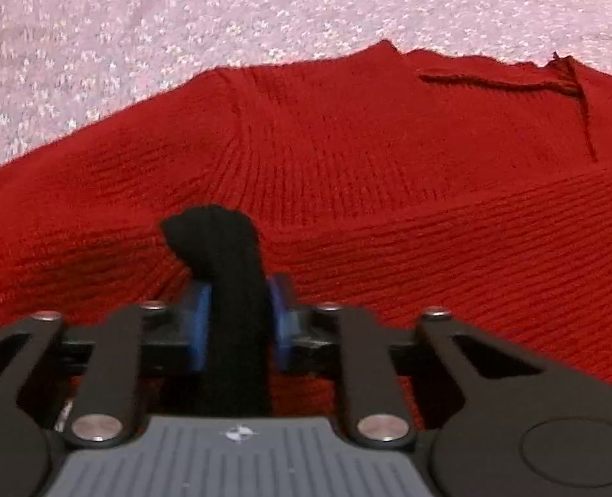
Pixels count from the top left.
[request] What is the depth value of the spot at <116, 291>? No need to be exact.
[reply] 6 inches
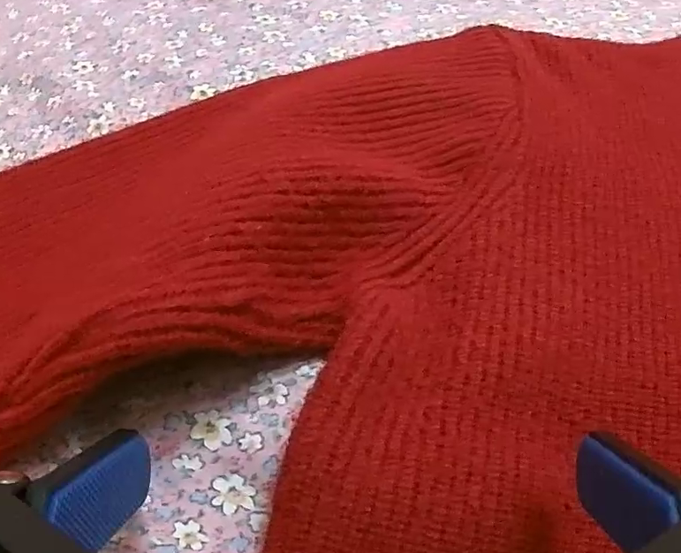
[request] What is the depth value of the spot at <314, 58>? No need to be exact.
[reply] 12 inches
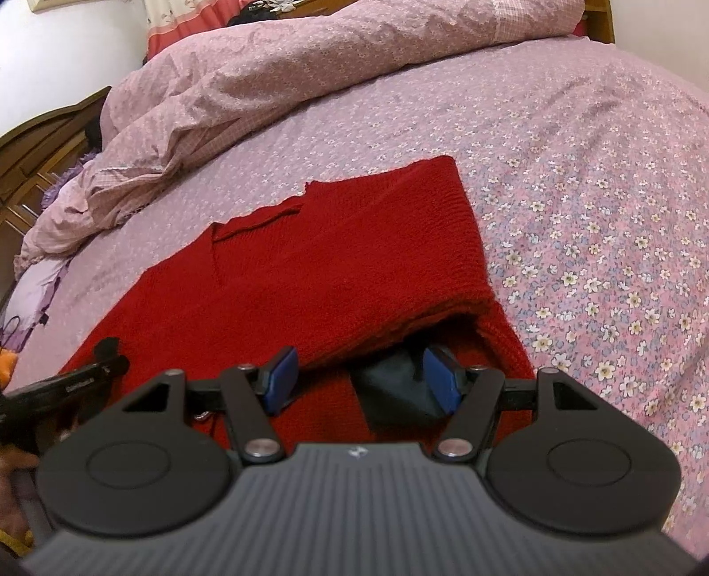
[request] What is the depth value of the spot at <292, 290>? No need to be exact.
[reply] 9 inches
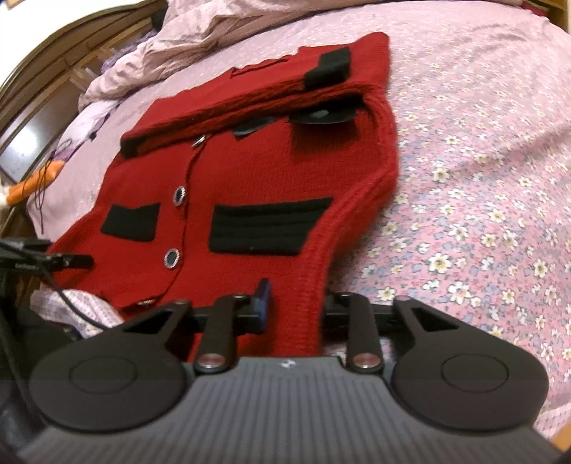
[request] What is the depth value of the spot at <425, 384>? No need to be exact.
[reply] 2 inches
